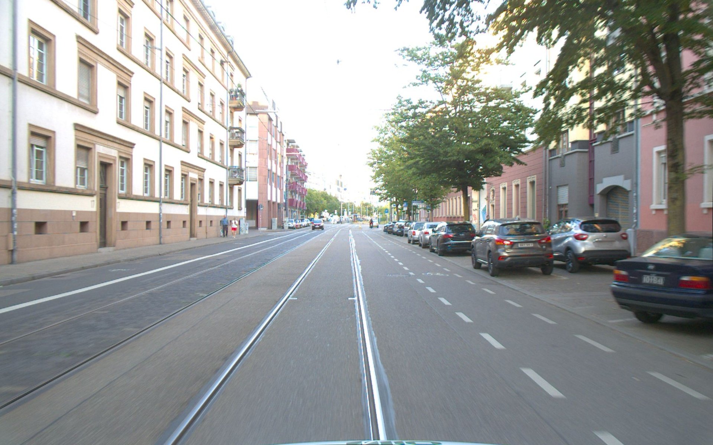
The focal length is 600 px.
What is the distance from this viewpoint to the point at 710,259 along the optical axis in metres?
8.24

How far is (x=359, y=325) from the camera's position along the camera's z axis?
868 cm

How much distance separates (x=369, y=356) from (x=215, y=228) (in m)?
41.2

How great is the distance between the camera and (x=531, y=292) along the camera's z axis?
13649mm

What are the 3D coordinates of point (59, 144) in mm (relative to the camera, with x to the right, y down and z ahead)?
(-10773, -2543, 21370)

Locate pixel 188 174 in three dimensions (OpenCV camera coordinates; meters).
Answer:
(-11.18, -2.73, 38.65)

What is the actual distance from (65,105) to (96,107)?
262 cm

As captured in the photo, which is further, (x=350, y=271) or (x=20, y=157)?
(x=20, y=157)

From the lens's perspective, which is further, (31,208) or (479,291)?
(31,208)

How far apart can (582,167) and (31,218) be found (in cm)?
2279

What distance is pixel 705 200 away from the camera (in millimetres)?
18218

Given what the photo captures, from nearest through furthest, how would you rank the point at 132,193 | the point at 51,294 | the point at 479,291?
1. the point at 51,294
2. the point at 479,291
3. the point at 132,193

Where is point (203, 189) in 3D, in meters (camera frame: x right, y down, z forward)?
(-11.35, -1.99, 42.77)

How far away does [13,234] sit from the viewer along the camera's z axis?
60.0 ft

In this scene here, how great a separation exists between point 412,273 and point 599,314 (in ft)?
25.6

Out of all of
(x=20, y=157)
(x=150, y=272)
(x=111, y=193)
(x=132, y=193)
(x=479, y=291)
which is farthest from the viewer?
(x=132, y=193)

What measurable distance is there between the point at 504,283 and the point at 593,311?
5.09 meters

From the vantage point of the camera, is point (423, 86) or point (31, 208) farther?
point (423, 86)

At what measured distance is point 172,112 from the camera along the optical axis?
35.0 m

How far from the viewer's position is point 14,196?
18460mm

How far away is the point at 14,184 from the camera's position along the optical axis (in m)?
18.3

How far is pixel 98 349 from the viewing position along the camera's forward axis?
711cm

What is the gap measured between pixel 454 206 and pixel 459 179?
105 ft
